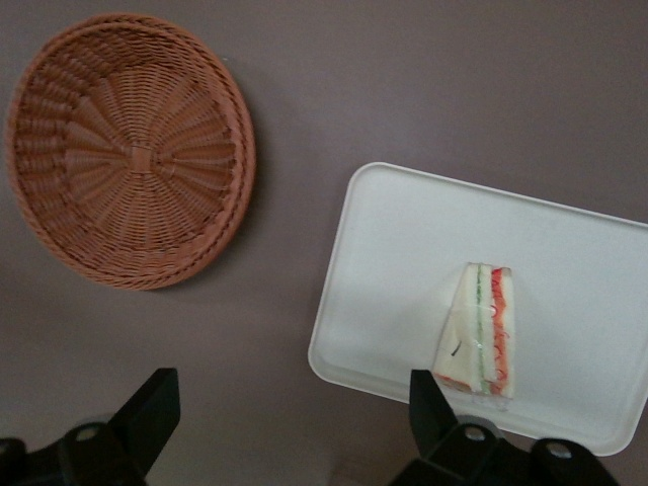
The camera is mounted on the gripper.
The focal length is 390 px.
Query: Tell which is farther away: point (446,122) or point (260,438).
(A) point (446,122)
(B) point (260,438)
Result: B
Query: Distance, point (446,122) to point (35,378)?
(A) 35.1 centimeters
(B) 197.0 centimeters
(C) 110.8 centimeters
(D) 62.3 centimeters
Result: D
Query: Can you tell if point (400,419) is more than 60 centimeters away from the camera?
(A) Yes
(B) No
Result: B
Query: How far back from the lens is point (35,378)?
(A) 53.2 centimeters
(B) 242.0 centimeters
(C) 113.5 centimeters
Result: A
